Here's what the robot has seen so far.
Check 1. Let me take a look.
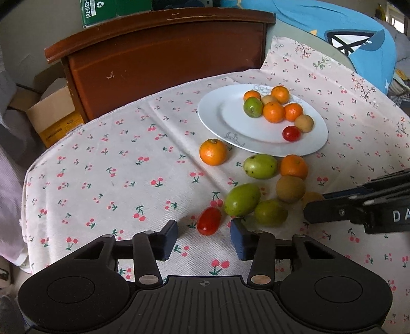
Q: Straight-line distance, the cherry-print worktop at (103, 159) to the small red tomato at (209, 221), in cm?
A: 17.1
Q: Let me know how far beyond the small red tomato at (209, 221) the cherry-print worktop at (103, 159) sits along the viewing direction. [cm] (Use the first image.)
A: 7.4
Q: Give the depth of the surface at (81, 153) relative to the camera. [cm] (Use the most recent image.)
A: 24.4
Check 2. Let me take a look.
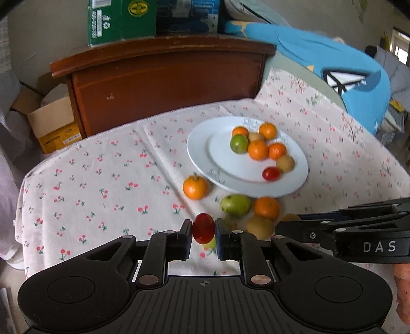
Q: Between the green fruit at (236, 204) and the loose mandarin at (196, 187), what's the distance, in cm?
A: 5.3
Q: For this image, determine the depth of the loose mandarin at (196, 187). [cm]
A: 23.0
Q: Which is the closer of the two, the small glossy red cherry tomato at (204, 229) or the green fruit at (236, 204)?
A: small glossy red cherry tomato
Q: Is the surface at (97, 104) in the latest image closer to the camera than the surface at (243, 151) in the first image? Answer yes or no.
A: No.
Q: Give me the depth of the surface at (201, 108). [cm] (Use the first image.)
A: 27.3
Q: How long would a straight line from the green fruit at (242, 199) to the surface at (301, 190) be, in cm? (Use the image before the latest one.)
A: 6.2
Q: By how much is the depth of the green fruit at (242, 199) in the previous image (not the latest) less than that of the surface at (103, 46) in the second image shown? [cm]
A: 5.4
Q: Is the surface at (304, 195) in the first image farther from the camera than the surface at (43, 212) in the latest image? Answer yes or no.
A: No.
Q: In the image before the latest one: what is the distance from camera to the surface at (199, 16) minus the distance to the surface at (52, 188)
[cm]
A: 5.5
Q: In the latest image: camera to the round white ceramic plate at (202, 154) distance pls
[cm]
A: 28.9
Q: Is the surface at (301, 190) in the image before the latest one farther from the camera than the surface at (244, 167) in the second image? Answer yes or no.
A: No.
